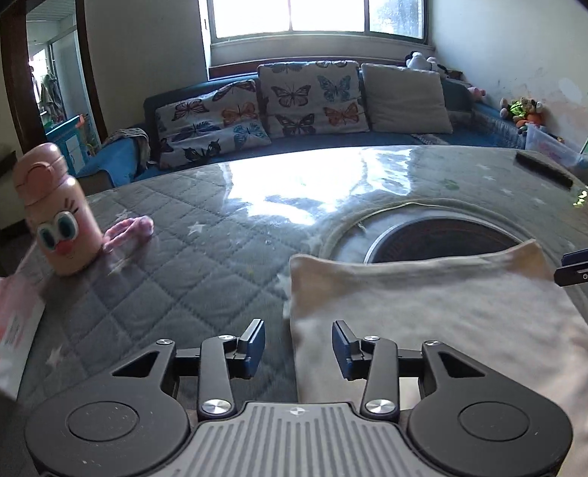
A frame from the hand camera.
Please determine whether the plain cushion at (404, 96) is closer to the camera than the pink bottle at (60, 216).
A: Yes
B: No
Answer: B
How far back from the lens is the pink strap at (129, 230)?
A: 0.28 metres
B: 0.55 metres
C: 0.14 metres
Answer: A
How far is the blue sofa at (119, 159) from me, looking through this camera?
A: 1.77 metres
B: 1.12 metres
C: 0.71 metres
Answer: B
Am I right that the spot at (382, 55) is closer to the camera than the spot at (364, 76), or not?
A: Yes
B: No
Answer: B
Give the depth of the spot at (344, 86) relative to the camera.
A: 2.16 metres
B: 1.52 metres
Answer: B
